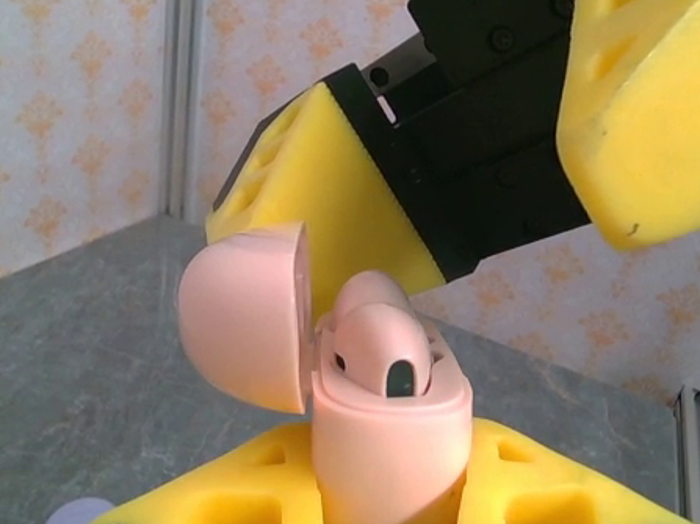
Operator: Tell me by how much the spot at <126, 111> is farther from the camera than the spot at <503, 155>.
1. 123.8cm
2. 236.2cm
3. 64.9cm
4. 34.0cm
Robot: 3
Operator: If I'm looking through this camera, how far away is the spot at <143, 318>?
1. 35.3cm
2. 65.8cm
Robot: 2
Operator: Is it more than 140cm from the camera to the spot at <608, 357>?
1. Yes
2. No
Robot: 2
Operator: Could you tell me how far apart the spot at <126, 111> and the spot at <149, 358> really are?
1. 58.1cm
2. 36.2cm
Robot: 2
Operator: Say the depth of the spot at <439, 177>.
1. 16.2cm
2. 33.2cm
Robot: 1
